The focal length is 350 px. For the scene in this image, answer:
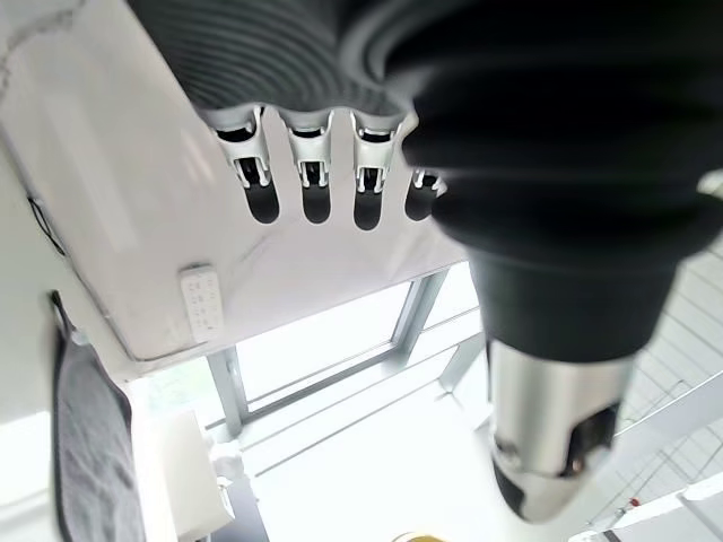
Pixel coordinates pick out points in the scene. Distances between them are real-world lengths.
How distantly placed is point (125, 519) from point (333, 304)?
70.9cm

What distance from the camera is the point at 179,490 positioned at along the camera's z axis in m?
0.807

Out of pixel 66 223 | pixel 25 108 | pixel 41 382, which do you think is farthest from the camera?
pixel 66 223

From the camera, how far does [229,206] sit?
66.3cm

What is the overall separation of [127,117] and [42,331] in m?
0.304

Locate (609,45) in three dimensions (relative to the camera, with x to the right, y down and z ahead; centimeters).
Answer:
(2.7, -2.7, 4.0)

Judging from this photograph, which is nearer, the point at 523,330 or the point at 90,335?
the point at 523,330

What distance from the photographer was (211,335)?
0.846 metres

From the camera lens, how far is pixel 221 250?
2.358 ft

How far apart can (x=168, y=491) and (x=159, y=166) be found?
709 millimetres

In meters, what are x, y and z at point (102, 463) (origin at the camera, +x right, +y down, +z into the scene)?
(-0.297, 0.196, 0.397)

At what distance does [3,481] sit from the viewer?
23.5 centimetres

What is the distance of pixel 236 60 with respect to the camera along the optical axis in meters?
0.065

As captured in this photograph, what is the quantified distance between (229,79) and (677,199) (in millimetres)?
78

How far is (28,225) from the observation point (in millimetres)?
449

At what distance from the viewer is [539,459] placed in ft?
0.213

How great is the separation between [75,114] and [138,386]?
53.6cm

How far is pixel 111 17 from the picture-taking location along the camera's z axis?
1.364ft

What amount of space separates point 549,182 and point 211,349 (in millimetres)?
972

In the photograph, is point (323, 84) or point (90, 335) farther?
point (90, 335)

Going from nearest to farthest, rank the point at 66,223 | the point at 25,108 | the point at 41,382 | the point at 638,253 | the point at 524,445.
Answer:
the point at 638,253 < the point at 524,445 < the point at 41,382 < the point at 25,108 < the point at 66,223

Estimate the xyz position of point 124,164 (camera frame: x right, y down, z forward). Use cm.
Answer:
(-35.9, -18.6, 52.8)

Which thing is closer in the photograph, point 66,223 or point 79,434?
point 79,434
